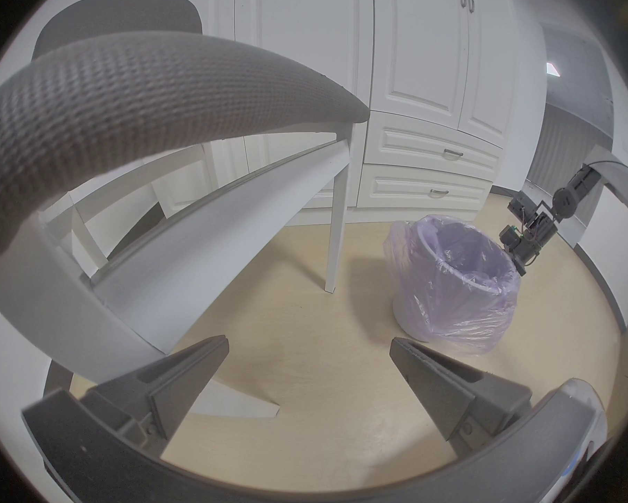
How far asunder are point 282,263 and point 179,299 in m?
0.527

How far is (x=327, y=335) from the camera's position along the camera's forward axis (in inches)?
15.91

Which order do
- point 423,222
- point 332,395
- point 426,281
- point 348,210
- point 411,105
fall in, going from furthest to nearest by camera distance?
point 348,210, point 411,105, point 423,222, point 332,395, point 426,281

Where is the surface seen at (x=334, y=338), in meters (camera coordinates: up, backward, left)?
(-0.206, -0.399, -0.048)

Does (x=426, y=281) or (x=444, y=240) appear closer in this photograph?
(x=426, y=281)

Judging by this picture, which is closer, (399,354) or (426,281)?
(399,354)

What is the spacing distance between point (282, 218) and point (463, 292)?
11.90 inches

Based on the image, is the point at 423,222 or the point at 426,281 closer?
the point at 426,281

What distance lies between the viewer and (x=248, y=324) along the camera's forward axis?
417 millimetres

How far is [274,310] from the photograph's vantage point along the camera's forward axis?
0.452 m

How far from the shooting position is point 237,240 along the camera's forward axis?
0.088 metres

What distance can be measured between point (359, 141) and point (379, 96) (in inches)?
6.46

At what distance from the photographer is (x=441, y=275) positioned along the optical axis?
255 millimetres

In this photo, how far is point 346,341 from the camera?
39.4 cm

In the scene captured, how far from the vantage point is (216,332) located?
394 mm

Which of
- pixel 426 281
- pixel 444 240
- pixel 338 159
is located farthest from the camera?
pixel 444 240

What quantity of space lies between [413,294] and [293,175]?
0.957 feet

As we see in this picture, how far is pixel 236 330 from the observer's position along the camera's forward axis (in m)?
0.403

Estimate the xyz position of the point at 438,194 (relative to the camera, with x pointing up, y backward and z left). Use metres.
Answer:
(0.259, -0.706, -0.569)

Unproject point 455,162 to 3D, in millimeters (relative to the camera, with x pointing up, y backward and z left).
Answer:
(375, -600, -605)

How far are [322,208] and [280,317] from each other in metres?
0.449

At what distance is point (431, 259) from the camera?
266mm

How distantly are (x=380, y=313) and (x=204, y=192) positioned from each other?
0.710m
